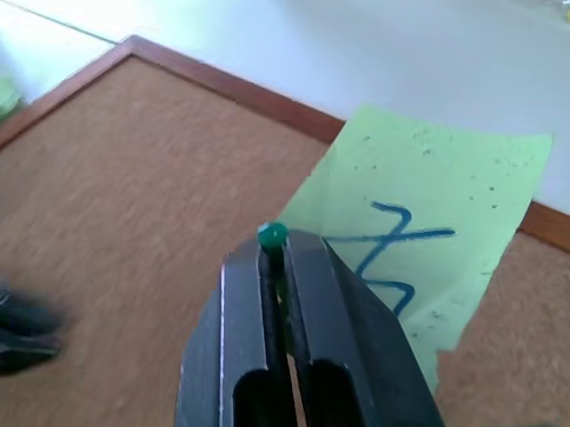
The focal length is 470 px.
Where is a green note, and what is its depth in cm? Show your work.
Pixel: (419, 204)
Opposite edges: (314, 170), (496, 265)
Size in pixels = sqrt((496 - 314)**2 + (265 - 170)**2) = 205 px
Real size ~ 5.3 cm
Distance = focal length * real size / size in pixels = 470 * 5.3 / 205 = 12.2 cm
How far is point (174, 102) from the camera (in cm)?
29.4
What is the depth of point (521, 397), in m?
0.171
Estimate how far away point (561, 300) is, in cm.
19.2
